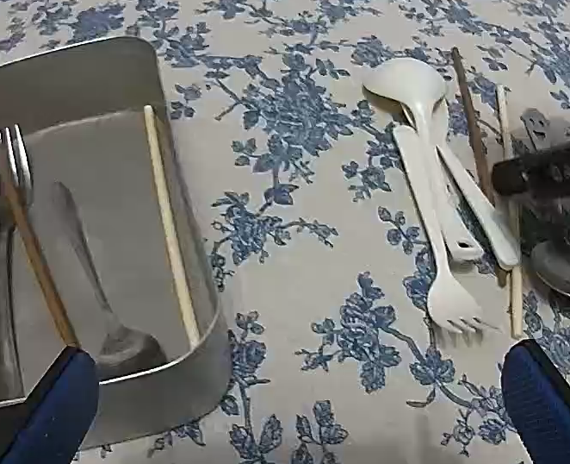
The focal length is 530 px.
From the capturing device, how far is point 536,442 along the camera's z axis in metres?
0.097

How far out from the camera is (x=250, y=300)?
0.237 meters

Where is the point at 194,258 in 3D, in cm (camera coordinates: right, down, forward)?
(-4.3, 1.3, 24.9)

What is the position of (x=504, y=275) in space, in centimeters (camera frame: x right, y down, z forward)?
(10.7, 2.2, 24.4)

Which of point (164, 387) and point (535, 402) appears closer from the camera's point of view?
point (535, 402)

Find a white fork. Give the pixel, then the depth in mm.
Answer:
(445,272), 240 mm

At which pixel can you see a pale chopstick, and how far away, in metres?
(169,222), 0.262 metres

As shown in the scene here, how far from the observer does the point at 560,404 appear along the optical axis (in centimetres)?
8.9

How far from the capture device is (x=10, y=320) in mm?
225

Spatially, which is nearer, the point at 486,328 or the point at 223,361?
the point at 223,361

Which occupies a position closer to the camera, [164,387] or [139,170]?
[164,387]

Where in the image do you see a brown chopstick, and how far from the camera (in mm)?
(40, 260), 246 mm

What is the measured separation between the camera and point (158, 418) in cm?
18.6

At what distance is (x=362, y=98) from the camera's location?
1.081 ft

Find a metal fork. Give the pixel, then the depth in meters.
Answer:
(3, 203), 0.267 meters

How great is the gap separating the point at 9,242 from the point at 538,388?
25.3 centimetres

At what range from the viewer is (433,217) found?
260 millimetres

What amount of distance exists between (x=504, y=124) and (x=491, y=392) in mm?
183

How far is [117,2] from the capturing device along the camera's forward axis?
425mm

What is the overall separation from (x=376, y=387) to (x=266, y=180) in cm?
12.7

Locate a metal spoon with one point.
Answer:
(96,272)

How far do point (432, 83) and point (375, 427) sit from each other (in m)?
0.210
